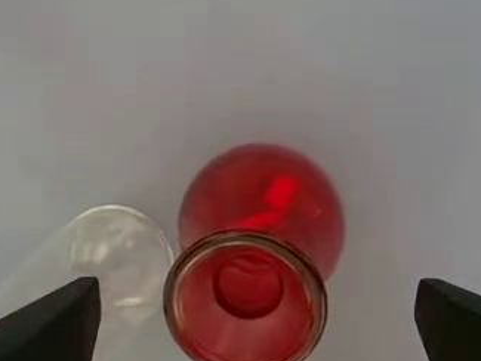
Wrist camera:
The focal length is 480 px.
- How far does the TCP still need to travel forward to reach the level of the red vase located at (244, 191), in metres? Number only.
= 0.091
